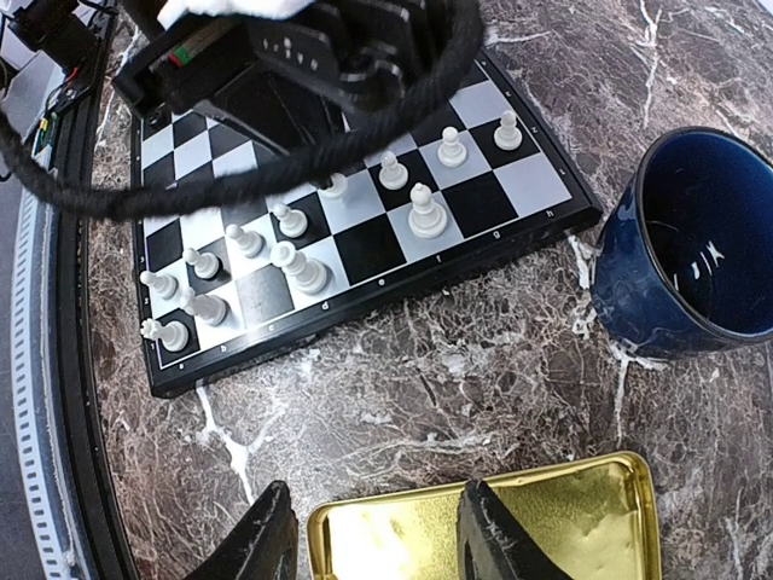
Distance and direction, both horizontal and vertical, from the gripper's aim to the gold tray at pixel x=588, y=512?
106 mm to the right, then 85 mm down.
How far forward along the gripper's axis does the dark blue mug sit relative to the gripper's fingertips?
109 mm.
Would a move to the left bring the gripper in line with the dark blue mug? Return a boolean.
False
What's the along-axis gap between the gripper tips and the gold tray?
42 mm.
